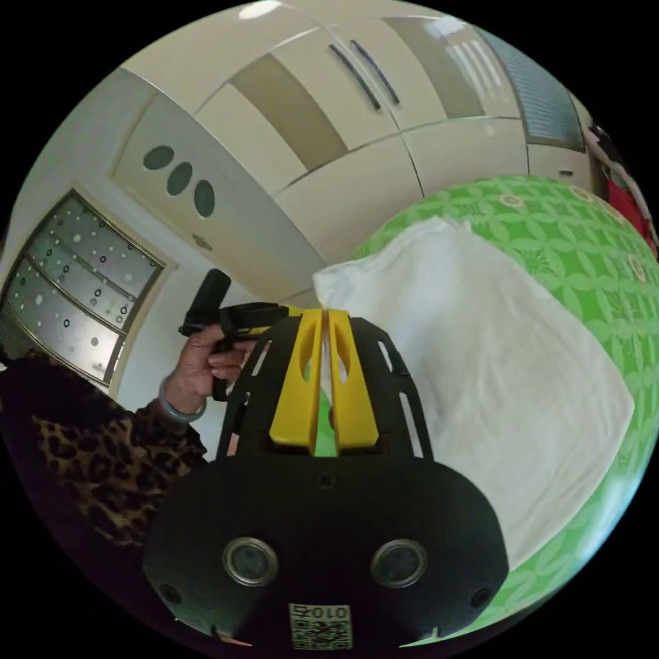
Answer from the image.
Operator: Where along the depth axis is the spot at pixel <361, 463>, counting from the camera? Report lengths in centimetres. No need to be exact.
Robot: I'd say 5 cm.
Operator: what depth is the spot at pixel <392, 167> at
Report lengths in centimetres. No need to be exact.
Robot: It's 41 cm away.
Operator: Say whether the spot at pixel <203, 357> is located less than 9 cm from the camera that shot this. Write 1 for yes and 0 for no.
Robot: 0
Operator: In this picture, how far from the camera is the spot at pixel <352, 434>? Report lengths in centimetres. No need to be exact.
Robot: That's 6 cm.
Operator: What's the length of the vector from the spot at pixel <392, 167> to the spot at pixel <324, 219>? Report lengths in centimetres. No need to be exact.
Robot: Looks like 28 cm.
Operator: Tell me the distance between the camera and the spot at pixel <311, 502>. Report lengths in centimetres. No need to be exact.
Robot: Somewhere near 4 cm.
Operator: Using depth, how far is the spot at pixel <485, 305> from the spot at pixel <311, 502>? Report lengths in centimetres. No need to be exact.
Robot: ~23 cm
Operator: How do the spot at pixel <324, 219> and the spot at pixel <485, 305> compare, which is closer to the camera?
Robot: That would be the spot at pixel <485, 305>.
